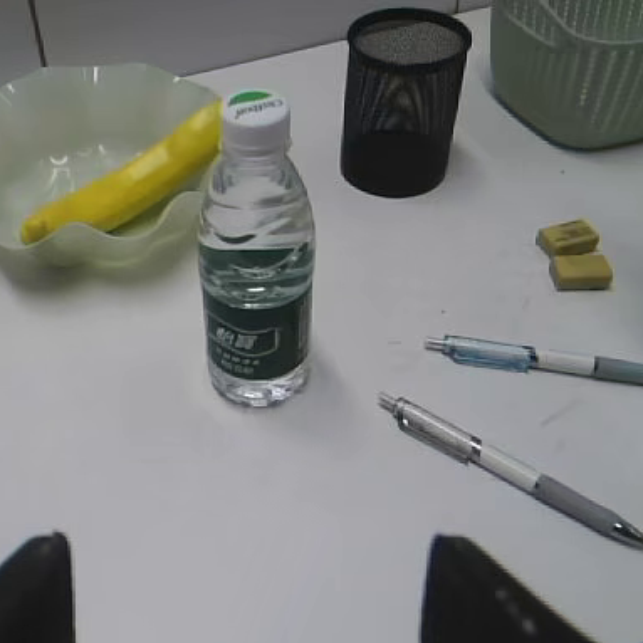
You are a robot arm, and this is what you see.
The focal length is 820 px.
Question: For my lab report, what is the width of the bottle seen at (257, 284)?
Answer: 2.2 in

